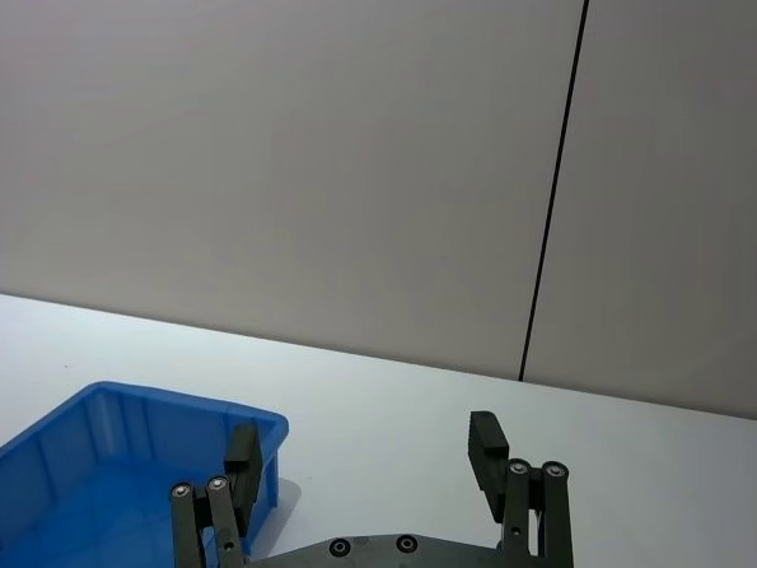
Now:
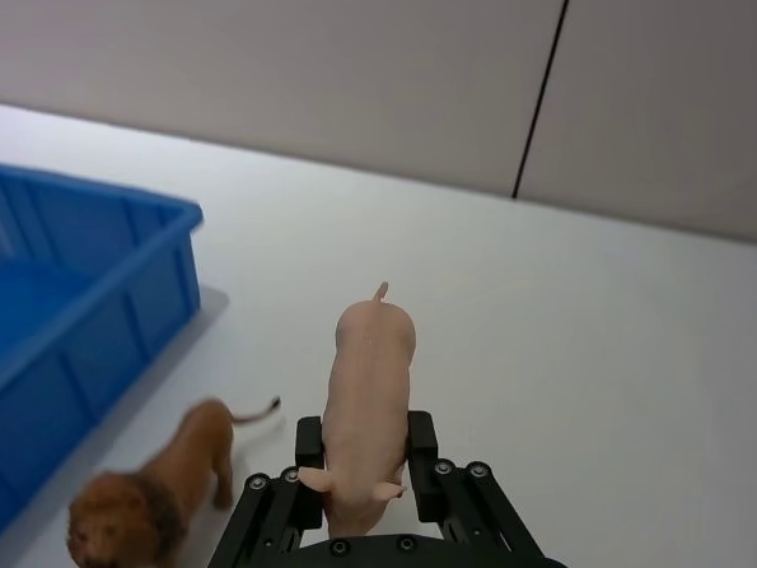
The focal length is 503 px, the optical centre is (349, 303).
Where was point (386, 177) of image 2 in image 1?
[411, 364]
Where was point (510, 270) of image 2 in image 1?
[529, 450]
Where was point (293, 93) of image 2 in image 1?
[331, 298]
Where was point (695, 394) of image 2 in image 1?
[703, 563]
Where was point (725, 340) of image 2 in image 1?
[719, 510]
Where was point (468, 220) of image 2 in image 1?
[487, 403]
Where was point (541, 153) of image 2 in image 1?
[539, 344]
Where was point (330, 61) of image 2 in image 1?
[362, 276]
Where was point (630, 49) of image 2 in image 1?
[598, 271]
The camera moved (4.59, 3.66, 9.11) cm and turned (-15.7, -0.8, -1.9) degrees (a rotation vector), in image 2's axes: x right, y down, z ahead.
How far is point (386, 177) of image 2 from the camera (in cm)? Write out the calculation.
In image 1: (411, 364)
Lens distortion: small
Without the rotation = (411, 364) rotated by (15.7, 0.8, 1.9) degrees = (419, 227)
Disparity in y = 227 - 177 = 50 px
Pixels from centre = 227 - 303 = -76 px
Depth = (focal length * move down - pixels from centre * move ahead) / disparity = (503 * 3.66 - (-76) * 9.11) / 50 = (1840.98 - (-692.36)) / 50 = 2533.34 / 50 = 50.7 cm
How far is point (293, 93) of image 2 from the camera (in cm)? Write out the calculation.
In image 1: (331, 298)
Lens distortion: small
Without the rotation = (331, 298) rotated by (15.7, 0.8, 1.9) degrees = (340, 156)
Disparity in y = 156 - 93 = 63 px
Pixels from centre = 156 - 303 = -147 px
Depth = (focal length * move down - pixels from centre * move ahead) / disparity = (503 * 3.66 - (-147) * 9.11) / 63 = (1840.98 - (-1339.17)) / 63 = 3180.15 / 63 = 50.5 cm
